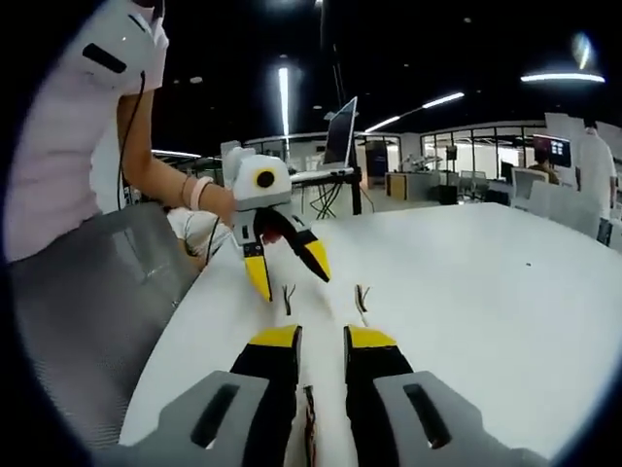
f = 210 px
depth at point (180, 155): 169.8 in
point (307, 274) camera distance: 12.7 in
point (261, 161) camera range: 8.9 in
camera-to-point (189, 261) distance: 13.9 in
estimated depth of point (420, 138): 208.3 in
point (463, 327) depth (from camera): 6.4 in
